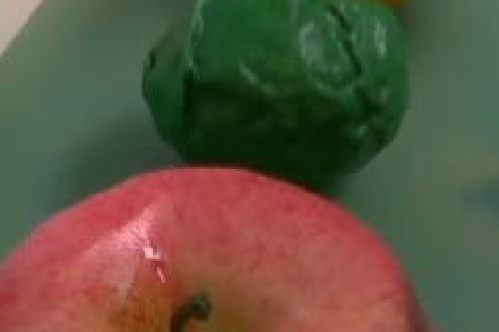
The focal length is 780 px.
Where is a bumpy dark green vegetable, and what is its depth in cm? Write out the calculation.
Pixel: (279, 79)
Opposite edges: (147, 65), (408, 96)
Apparent size = √((408 - 147)² + (96 - 65)²) = 263 px
Physical size ≈ 6.6 cm
Distance from the camera = focal length × physical size / apparent size = 780 × 6.6 / 263 = 19.6 cm
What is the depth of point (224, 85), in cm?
18.2
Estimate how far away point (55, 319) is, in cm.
10.0
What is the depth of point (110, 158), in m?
0.218
